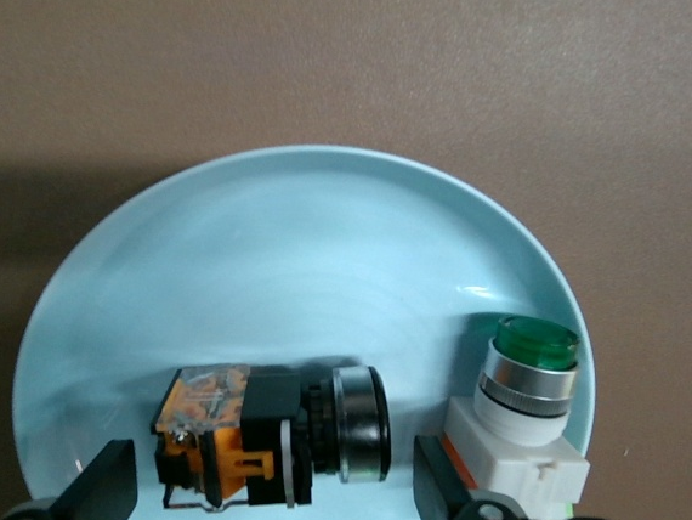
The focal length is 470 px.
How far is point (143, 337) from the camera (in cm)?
15.4
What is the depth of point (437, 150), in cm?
14.5
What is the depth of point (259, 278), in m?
0.151
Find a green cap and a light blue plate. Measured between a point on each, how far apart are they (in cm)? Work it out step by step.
Green cap: pixel (542, 344), depth ≈ 13.9 cm
Light blue plate: pixel (296, 253), depth ≈ 14.9 cm
Offset in the image plane ≈ 7.8 cm
Depth offset = 14.9 - 13.9 = 1.0 cm
Distance = √(offset in the image plane² + depth offset²) = √(7.8² + 1.0²) = 7.9 cm
